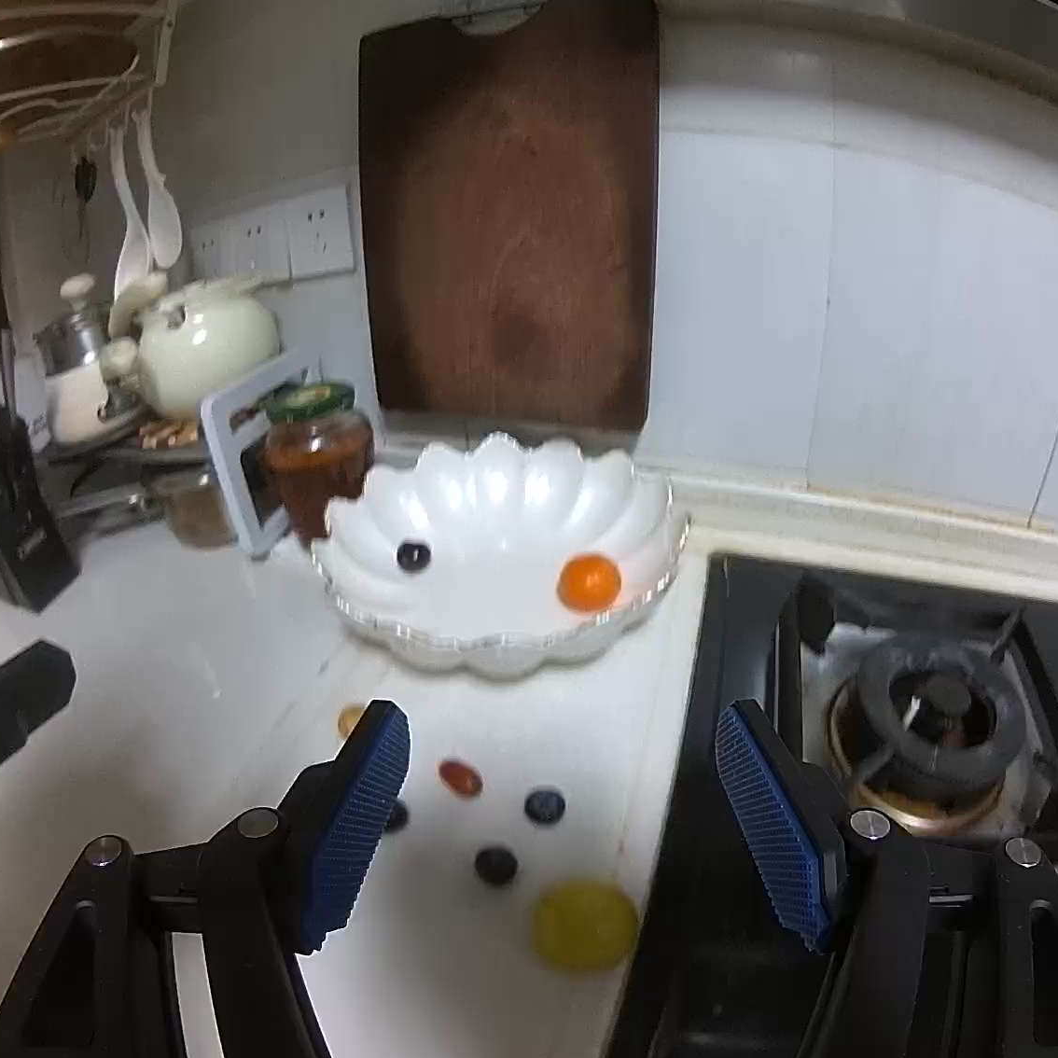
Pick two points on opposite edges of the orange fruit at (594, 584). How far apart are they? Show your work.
Real size ≈ 4.8 cm
Edges: (556, 584), (622, 584)
Size in the image = 622 - 556 = 66 px
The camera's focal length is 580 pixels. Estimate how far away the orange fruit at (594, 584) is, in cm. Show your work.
Distance from the camera = focal length · real size / size in the image = 580 · 4.8 / 66 = 42.2 cm
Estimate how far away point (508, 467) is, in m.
0.54
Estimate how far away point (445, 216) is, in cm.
42.5
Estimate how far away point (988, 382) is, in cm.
38.9
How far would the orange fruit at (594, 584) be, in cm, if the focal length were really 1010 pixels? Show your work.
Distance from the camera = focal length · real size / size in the image = 1010 · 4.8 / 66 = 73.5 cm
